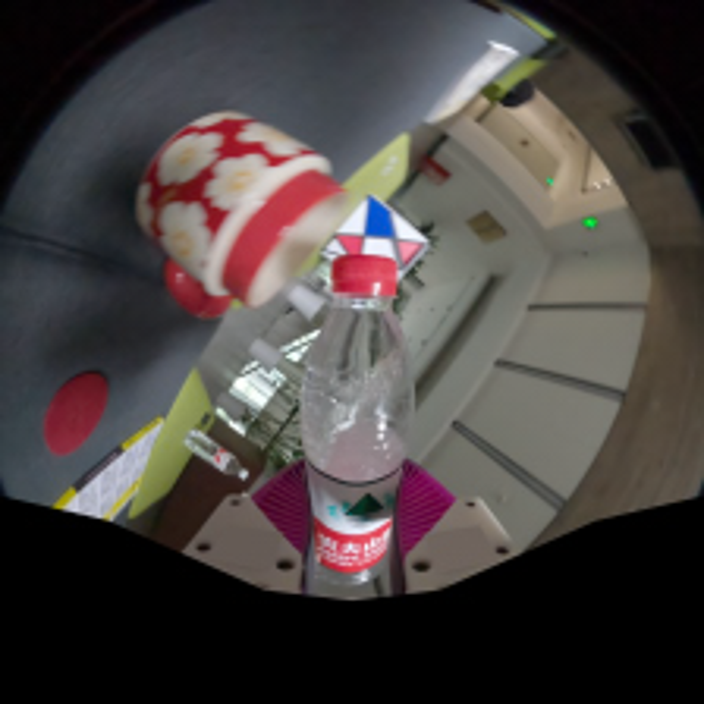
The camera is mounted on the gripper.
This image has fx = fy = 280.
Q1. Which of the surface at (435, 303) and the surface at (262, 429) is at the greater distance from the camera?
A1. surface at (435, 303)

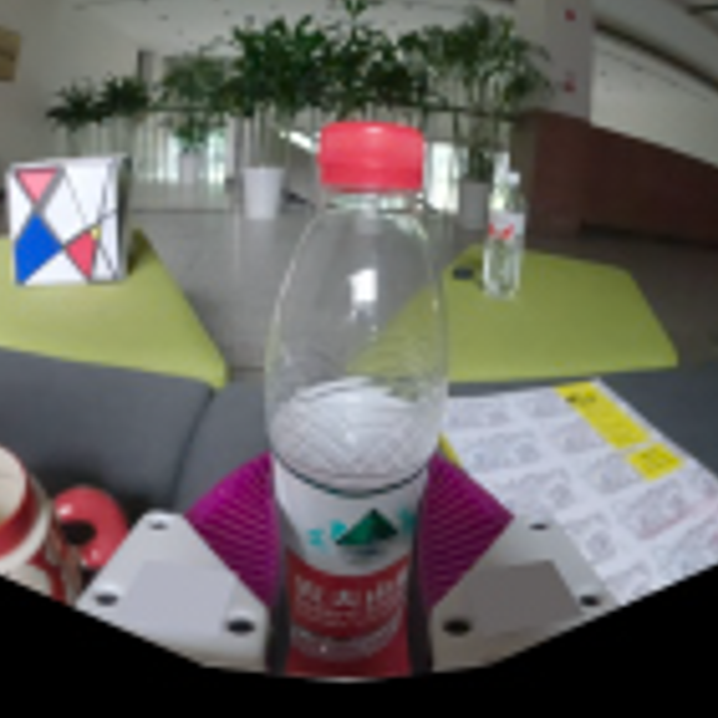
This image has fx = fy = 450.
Q2. Which of the surface at (613, 160) and the surface at (501, 496) is at the greater distance from the camera?
A2. surface at (613, 160)

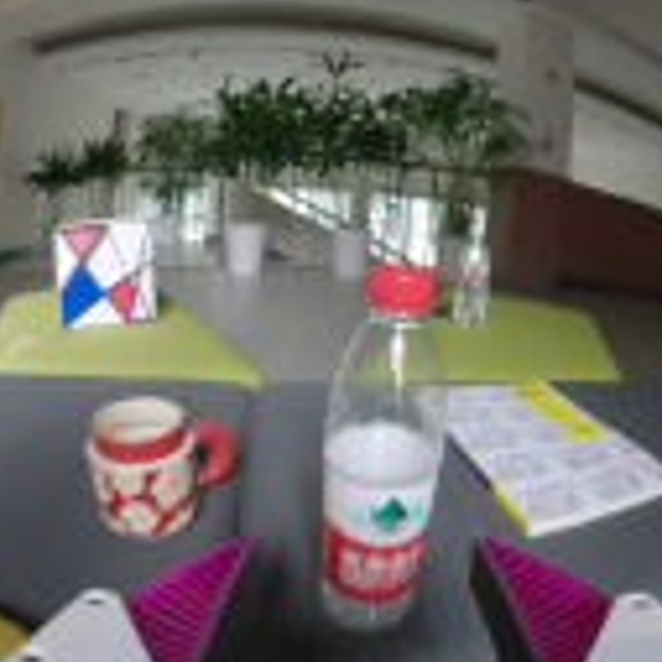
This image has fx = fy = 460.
Q3. Which of the surface at (299, 570) and the surface at (654, 49) is at the greater distance from the camera?
A3. surface at (654, 49)

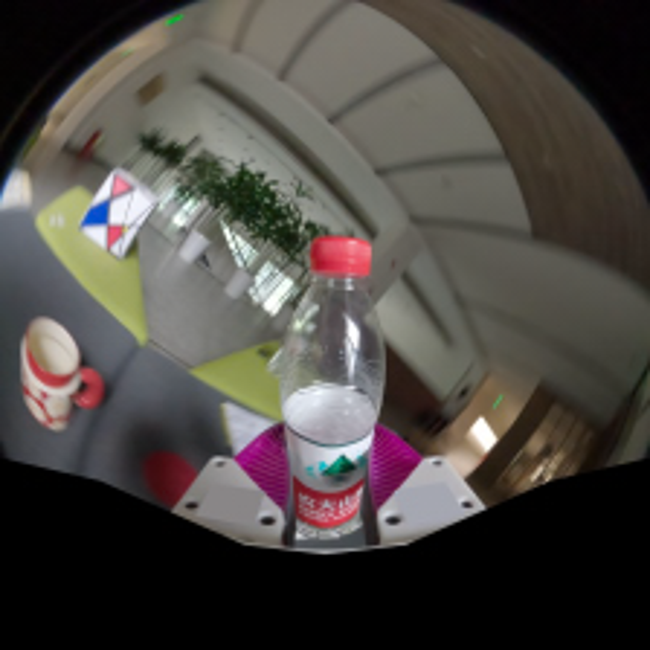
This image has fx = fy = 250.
Q4. Which of the surface at (323, 152) and the surface at (326, 117) is at the greater distance from the camera?
A4. surface at (323, 152)

